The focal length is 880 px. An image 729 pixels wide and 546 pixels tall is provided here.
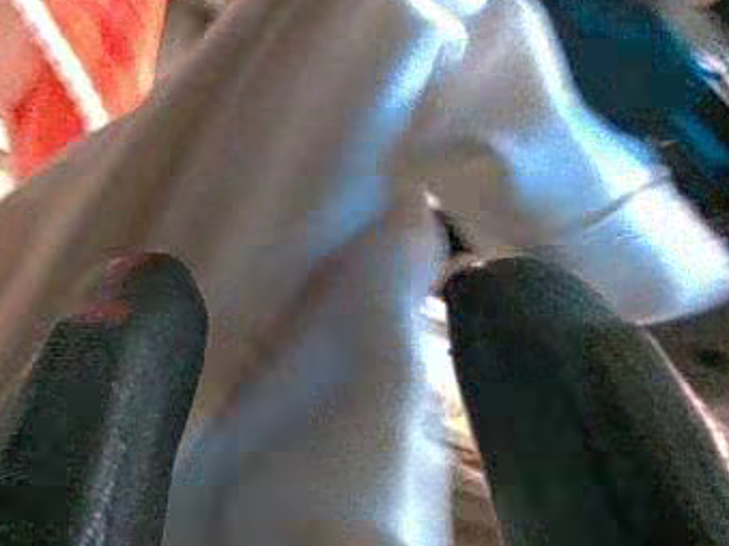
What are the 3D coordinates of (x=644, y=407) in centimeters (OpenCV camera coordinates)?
(2.1, 1.0, 7.2)

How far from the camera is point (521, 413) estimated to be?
0.082 meters

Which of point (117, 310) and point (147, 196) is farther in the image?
point (147, 196)

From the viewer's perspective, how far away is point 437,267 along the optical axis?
113 millimetres

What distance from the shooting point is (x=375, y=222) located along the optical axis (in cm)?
11.7

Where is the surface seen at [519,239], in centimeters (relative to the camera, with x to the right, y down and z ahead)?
(2.1, -0.5, 12.5)

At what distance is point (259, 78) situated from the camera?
0.118 metres

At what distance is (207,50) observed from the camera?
4.93 inches

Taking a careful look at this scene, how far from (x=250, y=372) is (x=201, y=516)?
0.020 meters

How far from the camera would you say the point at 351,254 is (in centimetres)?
11.7

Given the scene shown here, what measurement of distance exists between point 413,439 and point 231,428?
2.7 centimetres

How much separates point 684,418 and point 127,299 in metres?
0.051

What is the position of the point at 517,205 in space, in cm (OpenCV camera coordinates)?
(2.1, -0.9, 12.4)

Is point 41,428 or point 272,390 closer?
point 41,428

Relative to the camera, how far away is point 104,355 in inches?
2.83

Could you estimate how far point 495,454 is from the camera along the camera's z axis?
8.7cm

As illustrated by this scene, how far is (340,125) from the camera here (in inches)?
4.49

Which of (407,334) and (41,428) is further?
(407,334)

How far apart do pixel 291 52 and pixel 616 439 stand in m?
0.068

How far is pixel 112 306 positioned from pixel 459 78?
6.1 cm
